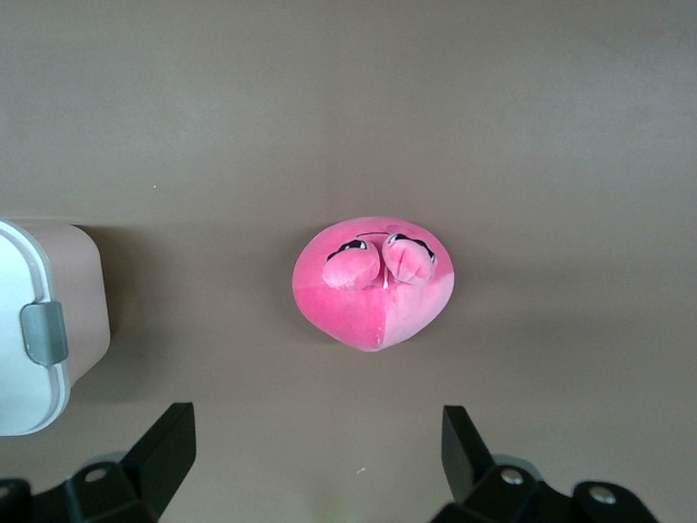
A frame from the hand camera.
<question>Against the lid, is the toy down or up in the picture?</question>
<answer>Up.</answer>
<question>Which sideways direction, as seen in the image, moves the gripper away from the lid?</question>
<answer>Right.</answer>
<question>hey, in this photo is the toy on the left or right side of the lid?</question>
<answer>Right.</answer>
